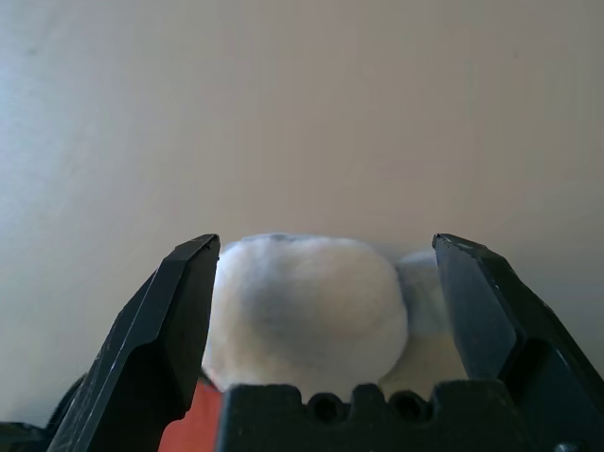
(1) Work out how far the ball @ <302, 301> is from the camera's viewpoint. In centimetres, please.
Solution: 13.5 centimetres
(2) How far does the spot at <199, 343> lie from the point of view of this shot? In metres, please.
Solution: 0.098 metres
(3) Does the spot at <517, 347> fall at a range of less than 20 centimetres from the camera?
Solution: Yes
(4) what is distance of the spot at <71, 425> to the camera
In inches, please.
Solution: 2.4 inches
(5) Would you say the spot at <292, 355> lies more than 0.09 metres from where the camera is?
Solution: Yes
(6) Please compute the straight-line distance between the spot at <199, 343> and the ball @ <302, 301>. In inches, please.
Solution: 1.8 inches
